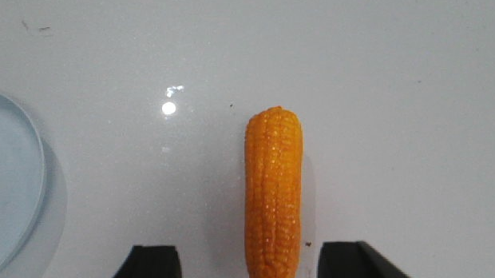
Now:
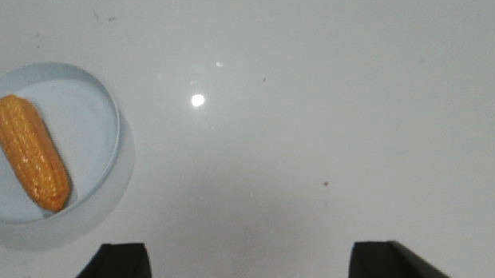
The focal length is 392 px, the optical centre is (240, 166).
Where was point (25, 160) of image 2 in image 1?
out of view
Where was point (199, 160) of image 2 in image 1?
[149, 211]
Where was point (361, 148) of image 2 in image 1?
[351, 195]
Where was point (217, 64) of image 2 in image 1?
[176, 87]
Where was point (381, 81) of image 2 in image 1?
[373, 110]
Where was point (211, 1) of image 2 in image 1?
[168, 9]
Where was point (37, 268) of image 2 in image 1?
out of view
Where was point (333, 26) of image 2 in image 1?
[315, 42]
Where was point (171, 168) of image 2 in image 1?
[111, 220]
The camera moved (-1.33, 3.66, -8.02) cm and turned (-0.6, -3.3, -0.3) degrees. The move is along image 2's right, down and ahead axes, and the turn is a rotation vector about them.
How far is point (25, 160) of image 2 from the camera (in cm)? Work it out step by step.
Match in image 1: out of view, so can't triangulate
Depth: about 37.1 cm
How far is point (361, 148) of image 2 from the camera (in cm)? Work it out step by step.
Match in image 1: (351, 195)
Lens distortion: small
Corrected for the turn = (351, 195) rotated by (0.6, 3.3, 0.3) degrees = (376, 192)
Disparity in y = 192 - 148 = 44 px
Pixels from centre = 192 - 166 = 26 px
Depth = (focal length * move down - pixels from centre * move ahead) / disparity = (392 * 3.66 - 26 * (-8.02)) / 44 = (1434.72 - (-208.52)) / 44 = 1643.24 / 44 = 37.3 cm
